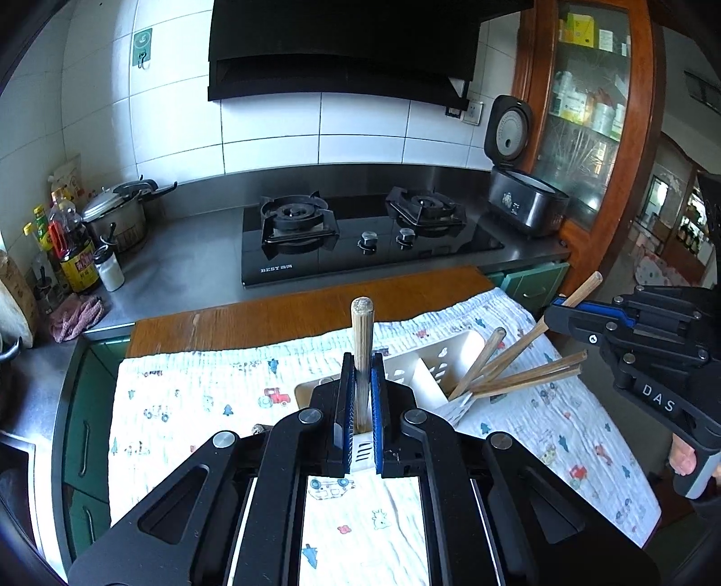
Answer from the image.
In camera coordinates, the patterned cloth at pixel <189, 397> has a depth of 12.8 inches.
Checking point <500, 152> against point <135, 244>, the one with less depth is point <135, 244>.
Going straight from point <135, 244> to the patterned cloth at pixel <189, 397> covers 24.7 inches.
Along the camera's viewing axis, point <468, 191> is 44.8 inches out.
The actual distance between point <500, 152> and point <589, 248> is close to 20.1 inches.
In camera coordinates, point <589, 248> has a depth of 31.0 inches.
